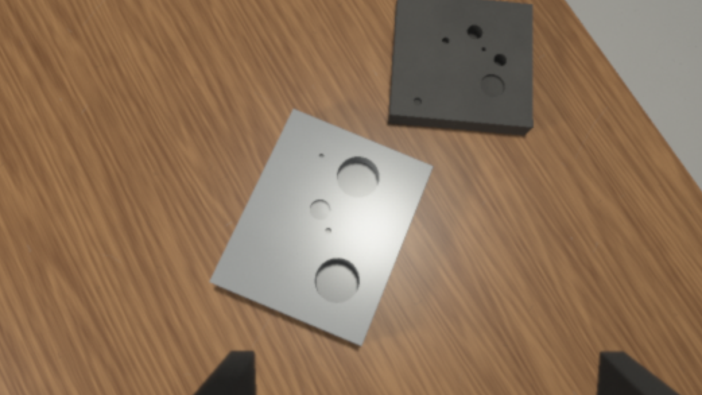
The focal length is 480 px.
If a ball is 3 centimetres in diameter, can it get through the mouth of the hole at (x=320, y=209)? no
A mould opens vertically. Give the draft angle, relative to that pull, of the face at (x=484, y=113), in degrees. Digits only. 90
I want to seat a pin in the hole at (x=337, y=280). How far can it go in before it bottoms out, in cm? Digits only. 2
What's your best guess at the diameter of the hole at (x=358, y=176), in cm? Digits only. 4
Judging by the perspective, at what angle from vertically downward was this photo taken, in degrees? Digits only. 14
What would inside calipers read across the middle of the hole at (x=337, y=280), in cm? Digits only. 4
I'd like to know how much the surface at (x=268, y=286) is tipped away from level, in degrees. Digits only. 0
